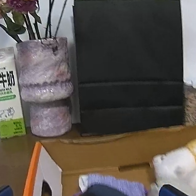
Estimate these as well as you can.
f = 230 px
> Who's closer to the camera, pixel column 35, row 40 or the box at column 40, row 167?
The box at column 40, row 167
> Camera-to-pixel column 5, row 153 range, in centimetres?
48.7cm
> Camera distance of pixel column 26, row 96, in centimetres?
53.1cm
> How far from the camera would you say pixel column 156, row 83 is, in centimetres?
53.4cm
> How far back from the lens is pixel column 171, row 33, in centimetres?
50.2cm
> Work out how far pixel column 77, row 31 is from the camera's viewpoint. I need it in centimetres.
50.7cm
> How far does the camera sit from pixel column 10, row 154, in centimetres?
47.7cm
